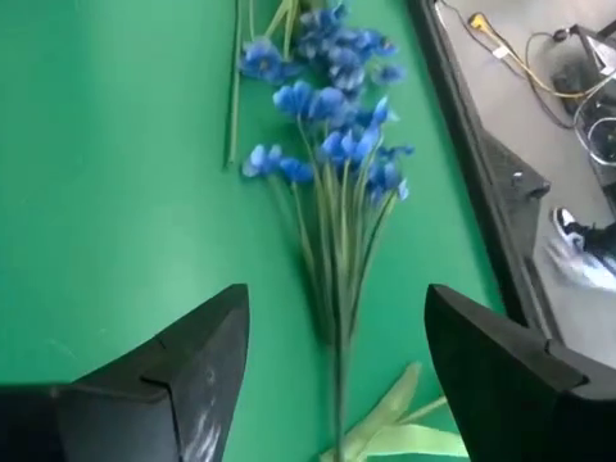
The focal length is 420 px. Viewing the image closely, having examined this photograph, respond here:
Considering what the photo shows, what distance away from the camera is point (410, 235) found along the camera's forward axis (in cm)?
35.9

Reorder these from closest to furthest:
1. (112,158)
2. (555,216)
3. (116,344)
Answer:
(116,344)
(112,158)
(555,216)

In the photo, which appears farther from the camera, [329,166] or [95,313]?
[329,166]

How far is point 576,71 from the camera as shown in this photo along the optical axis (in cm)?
253.8

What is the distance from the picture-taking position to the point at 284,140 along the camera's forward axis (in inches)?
13.02

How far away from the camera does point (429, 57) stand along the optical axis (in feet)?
1.47

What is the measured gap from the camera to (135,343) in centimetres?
23.4

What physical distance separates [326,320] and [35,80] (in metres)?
0.25

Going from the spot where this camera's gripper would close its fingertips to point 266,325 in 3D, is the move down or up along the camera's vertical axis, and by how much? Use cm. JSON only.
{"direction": "down", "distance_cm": 4.3}

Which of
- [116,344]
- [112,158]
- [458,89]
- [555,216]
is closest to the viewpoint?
[116,344]

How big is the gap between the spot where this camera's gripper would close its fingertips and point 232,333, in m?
0.03

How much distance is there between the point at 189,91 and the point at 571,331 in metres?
1.86

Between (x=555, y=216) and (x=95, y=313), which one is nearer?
(x=95, y=313)

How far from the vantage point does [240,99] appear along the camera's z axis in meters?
0.33

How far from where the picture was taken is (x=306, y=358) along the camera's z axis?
0.28 m

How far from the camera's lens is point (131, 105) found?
28.2 cm

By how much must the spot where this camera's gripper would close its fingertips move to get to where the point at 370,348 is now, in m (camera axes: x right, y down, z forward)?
(0.037, 0.067, 0.194)

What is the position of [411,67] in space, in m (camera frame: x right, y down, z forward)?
(0.109, -0.173, 0.439)

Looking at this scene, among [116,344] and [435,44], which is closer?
[116,344]

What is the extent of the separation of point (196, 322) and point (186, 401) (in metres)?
0.02

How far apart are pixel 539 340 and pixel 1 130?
289 mm

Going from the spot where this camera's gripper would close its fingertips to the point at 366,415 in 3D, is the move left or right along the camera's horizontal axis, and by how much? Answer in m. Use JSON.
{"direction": "right", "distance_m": 0.031}

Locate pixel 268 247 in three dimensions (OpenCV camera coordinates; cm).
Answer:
(-2.8, 1.1, 29.4)

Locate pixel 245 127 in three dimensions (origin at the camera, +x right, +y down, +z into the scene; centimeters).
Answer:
(-4.8, -8.0, 31.9)

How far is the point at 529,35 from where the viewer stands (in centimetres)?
250.4

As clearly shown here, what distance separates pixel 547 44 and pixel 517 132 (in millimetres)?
944

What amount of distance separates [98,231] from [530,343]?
239 millimetres
